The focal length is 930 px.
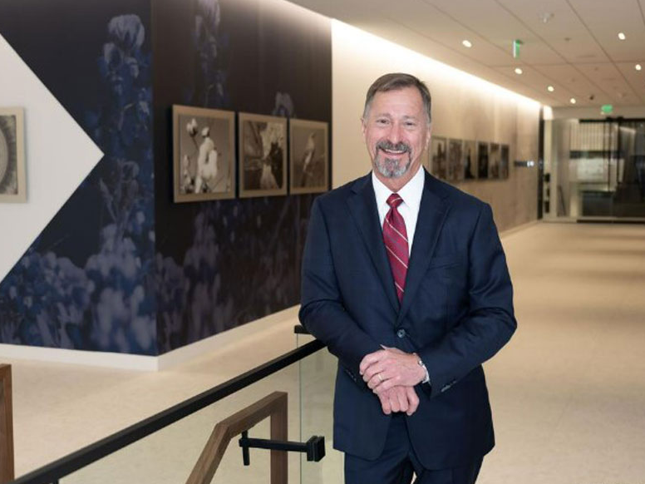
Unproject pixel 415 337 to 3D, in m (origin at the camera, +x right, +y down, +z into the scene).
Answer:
(0.26, 0.27, 2.63)

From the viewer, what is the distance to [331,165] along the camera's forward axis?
512 inches

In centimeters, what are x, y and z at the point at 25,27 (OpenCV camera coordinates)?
(-297, -215, 930)

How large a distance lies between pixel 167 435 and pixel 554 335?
903 centimetres

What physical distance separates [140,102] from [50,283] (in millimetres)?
2111

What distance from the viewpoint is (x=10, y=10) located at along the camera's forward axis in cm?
940

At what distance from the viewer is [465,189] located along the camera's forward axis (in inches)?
819

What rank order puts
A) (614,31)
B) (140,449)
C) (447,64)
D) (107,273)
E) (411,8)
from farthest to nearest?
(447,64) → (614,31) → (411,8) → (107,273) → (140,449)

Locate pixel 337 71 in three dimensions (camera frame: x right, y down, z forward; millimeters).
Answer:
(206, -2412, 13097)

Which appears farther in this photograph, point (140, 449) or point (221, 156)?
point (221, 156)

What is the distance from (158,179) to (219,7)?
7.23ft

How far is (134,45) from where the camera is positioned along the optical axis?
8.74 meters

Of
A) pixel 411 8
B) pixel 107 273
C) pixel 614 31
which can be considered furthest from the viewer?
pixel 614 31

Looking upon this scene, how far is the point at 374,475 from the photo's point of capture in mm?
2679

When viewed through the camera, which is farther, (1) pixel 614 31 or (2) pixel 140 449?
(1) pixel 614 31

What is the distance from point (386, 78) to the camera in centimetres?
264

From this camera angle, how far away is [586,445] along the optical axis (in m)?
6.52

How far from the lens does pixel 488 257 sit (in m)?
2.62

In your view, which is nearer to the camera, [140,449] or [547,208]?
[140,449]

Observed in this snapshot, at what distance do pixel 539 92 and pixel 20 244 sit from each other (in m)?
19.2

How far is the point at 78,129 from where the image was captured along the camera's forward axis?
907 centimetres

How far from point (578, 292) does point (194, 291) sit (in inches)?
283

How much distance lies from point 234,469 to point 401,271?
2.73 feet
